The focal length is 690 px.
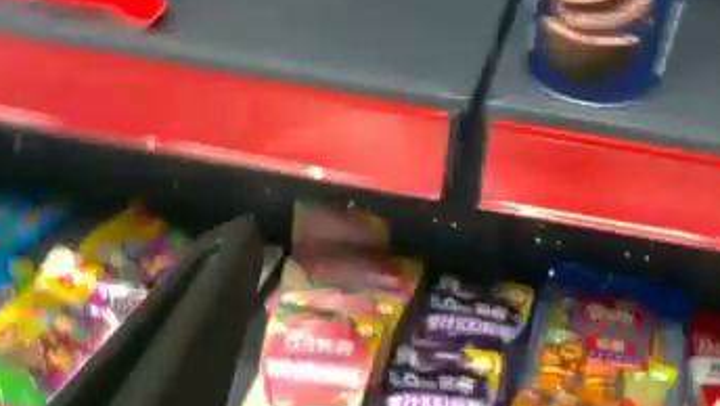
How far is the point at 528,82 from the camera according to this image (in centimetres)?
31.5

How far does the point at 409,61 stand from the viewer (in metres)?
0.334

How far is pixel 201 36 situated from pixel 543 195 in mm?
181

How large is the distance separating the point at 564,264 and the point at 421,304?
6.22 inches

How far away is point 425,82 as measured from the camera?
1.042 ft

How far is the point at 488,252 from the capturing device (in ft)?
2.434

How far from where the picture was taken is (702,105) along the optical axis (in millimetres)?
298

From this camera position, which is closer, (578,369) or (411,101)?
(411,101)

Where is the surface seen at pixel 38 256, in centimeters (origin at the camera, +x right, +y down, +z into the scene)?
(-35.0, 6.3, 82.9)

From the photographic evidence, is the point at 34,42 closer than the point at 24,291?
Yes

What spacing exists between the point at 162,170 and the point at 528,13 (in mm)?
565

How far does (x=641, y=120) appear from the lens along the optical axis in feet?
0.945

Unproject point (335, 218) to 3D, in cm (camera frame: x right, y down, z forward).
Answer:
(-2.5, 1.9, 78.3)

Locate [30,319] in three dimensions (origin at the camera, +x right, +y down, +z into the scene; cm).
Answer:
(-33.2, 12.2, 75.9)

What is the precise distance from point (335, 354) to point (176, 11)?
1.214 ft

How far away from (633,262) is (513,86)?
1.507 feet

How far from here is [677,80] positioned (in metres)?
0.314

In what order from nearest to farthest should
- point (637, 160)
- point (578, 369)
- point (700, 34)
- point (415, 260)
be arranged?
point (637, 160) < point (700, 34) < point (578, 369) < point (415, 260)

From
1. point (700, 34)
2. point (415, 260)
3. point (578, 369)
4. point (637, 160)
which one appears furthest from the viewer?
point (415, 260)

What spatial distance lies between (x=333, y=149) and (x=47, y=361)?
523mm

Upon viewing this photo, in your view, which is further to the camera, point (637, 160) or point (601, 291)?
point (601, 291)

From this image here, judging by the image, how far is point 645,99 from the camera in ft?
0.987

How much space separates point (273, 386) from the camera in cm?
64.9
